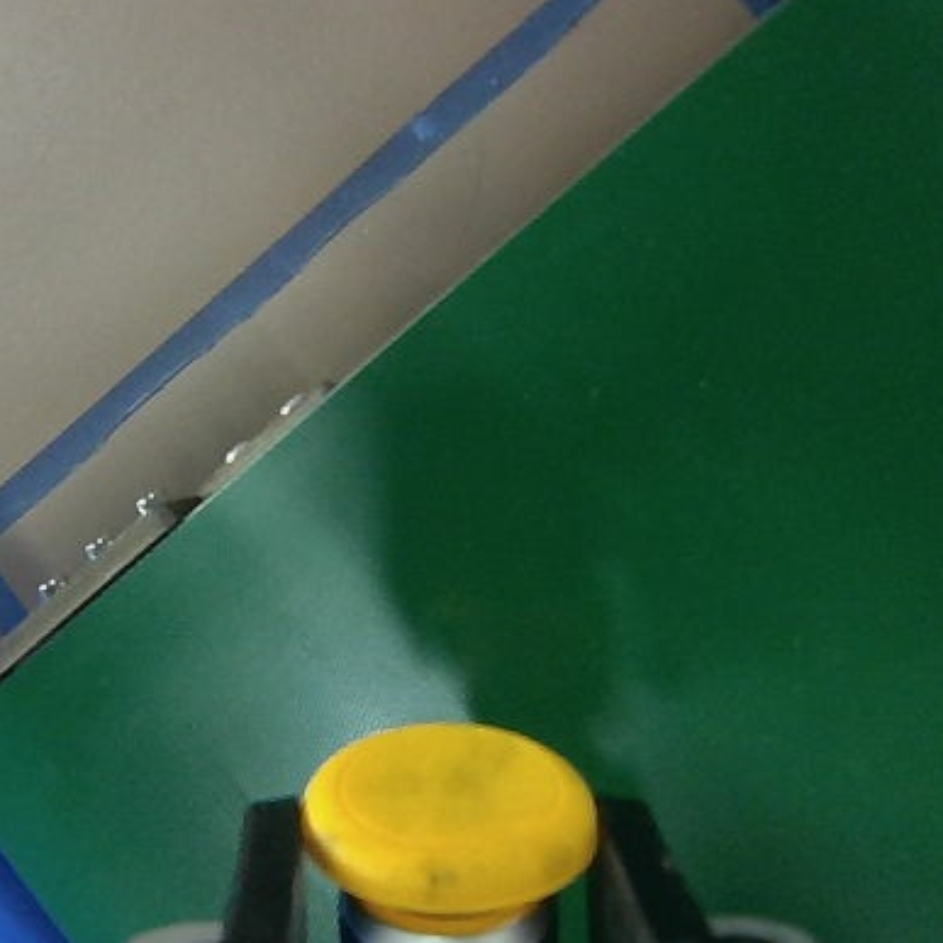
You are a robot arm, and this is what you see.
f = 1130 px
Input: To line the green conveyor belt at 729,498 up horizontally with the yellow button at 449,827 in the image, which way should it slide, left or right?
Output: Left
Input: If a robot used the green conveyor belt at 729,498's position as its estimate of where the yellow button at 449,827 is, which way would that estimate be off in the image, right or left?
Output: Right
